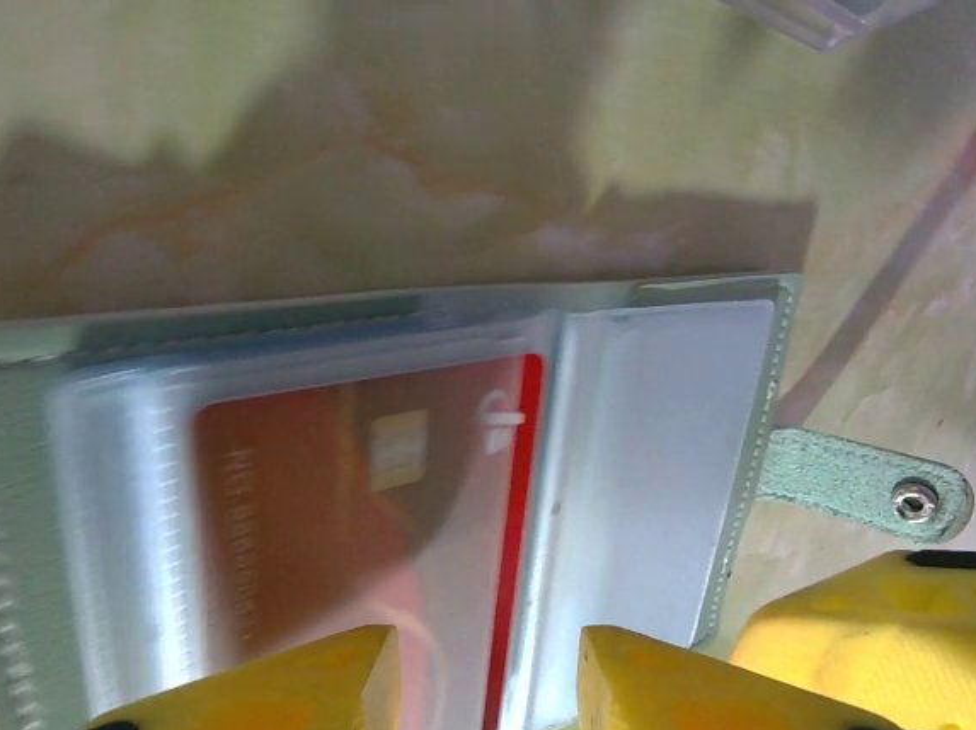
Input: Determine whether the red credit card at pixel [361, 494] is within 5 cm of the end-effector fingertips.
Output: yes
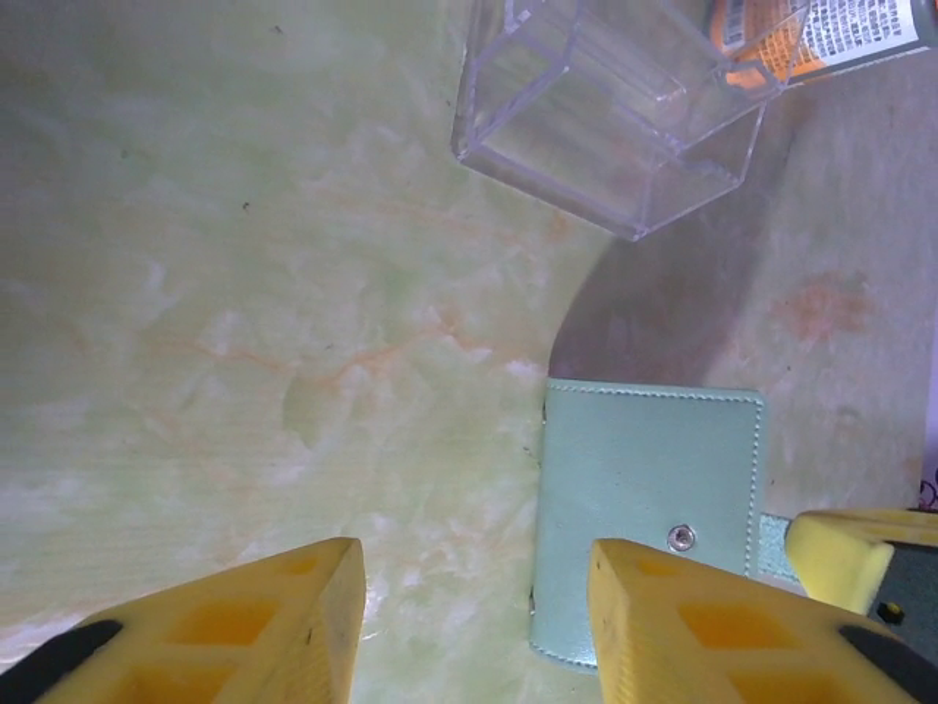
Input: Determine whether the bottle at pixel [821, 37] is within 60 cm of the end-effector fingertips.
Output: yes
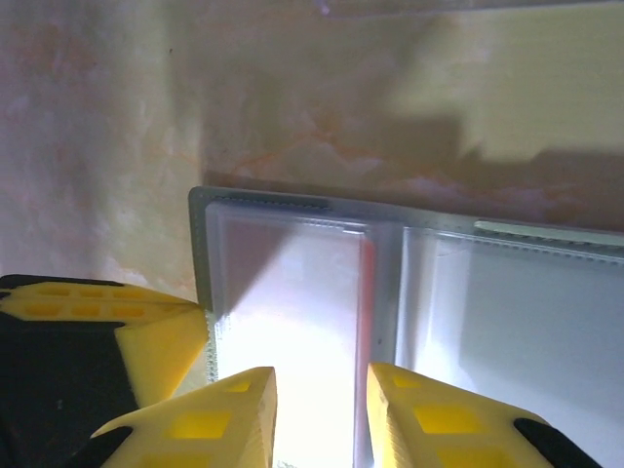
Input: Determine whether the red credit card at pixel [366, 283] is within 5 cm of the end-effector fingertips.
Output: yes
